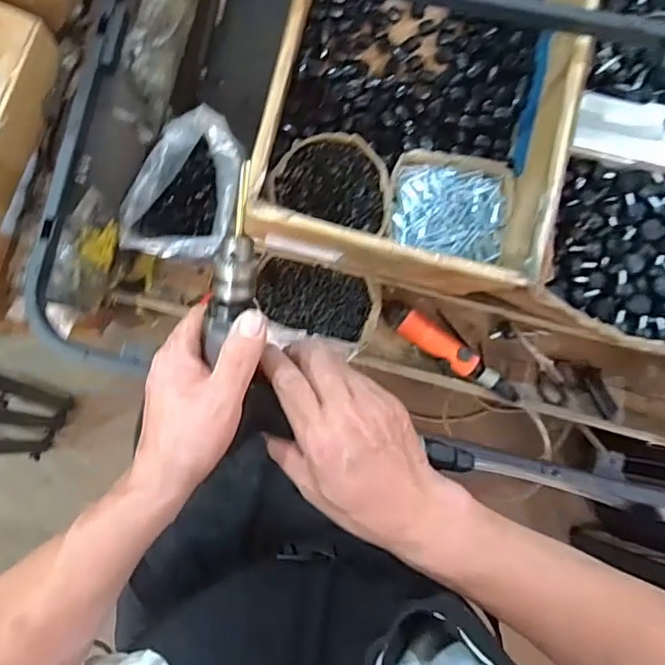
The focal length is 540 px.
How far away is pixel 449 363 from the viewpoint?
0.821 m

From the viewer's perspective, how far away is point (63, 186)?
51.4 centimetres

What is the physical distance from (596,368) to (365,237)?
0.452 meters

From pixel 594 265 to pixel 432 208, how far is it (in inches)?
8.65

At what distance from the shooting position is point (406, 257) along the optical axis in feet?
2.048

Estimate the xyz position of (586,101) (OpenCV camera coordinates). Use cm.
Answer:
(32.8, -31.8, 76.9)

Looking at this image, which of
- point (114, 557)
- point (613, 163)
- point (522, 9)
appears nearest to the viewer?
point (114, 557)

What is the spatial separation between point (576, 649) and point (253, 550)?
0.233 metres

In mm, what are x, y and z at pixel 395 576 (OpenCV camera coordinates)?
(37, 170, 428)

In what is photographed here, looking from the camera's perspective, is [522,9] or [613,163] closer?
[522,9]

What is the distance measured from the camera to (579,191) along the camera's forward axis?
792 millimetres

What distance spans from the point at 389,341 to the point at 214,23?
579 millimetres

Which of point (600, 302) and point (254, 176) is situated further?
point (600, 302)

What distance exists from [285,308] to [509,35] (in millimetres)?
489

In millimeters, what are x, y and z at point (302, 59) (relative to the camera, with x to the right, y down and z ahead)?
(-49, -408, 752)

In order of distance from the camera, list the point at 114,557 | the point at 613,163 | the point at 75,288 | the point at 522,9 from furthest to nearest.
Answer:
the point at 613,163
the point at 522,9
the point at 75,288
the point at 114,557

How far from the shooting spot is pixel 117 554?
368 millimetres

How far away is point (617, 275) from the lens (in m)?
0.791

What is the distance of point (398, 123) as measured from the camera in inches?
29.93

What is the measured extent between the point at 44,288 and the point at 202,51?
510mm

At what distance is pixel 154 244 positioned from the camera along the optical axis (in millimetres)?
627

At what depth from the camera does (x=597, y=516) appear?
5.127 ft

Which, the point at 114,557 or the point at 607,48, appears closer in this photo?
the point at 114,557
